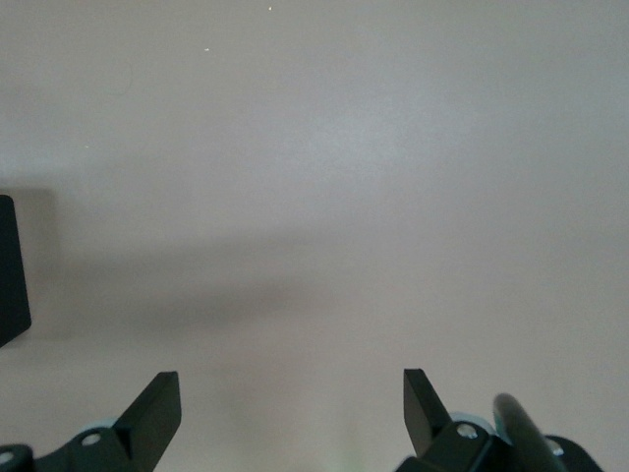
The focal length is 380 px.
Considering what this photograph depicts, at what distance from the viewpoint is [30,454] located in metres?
0.103

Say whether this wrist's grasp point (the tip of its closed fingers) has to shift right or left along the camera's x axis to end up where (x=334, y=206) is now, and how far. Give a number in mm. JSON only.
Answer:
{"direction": "right", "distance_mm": 39}

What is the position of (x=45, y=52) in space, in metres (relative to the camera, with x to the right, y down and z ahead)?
(-0.410, -0.280, 0.570)

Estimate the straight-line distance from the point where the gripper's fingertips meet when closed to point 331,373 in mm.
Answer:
520

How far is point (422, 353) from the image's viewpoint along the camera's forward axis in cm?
65.1

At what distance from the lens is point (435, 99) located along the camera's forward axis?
1.948 feet

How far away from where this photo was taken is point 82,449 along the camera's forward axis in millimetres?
100

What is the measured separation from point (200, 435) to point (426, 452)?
2.243ft

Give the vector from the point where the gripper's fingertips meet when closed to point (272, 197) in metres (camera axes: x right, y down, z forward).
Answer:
(-0.060, -0.124, 0.445)

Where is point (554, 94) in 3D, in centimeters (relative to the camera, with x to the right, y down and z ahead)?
(37.7, -22.6, 59.7)

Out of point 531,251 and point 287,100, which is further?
point 531,251

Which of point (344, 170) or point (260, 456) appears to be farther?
point (260, 456)

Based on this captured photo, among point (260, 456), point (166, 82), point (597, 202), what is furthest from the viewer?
point (260, 456)

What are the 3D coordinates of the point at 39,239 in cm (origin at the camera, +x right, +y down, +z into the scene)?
(-44.7, 0.3, 60.8)

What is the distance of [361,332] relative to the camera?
0.644 metres

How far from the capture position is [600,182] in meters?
0.618

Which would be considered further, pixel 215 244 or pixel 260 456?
pixel 260 456

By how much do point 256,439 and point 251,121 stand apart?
1.773 feet

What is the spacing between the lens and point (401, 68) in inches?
23.07

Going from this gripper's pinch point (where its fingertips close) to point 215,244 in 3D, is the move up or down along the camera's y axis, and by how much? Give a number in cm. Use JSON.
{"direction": "up", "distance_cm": 4.9}

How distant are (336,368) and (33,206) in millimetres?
559

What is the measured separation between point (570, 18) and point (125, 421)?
29.83 inches

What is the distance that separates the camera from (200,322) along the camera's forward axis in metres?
0.634

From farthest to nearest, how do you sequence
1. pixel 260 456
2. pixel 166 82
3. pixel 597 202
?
pixel 260 456, pixel 597 202, pixel 166 82

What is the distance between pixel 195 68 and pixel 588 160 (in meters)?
0.643

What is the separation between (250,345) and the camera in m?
0.642

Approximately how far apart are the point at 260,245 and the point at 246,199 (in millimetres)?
78
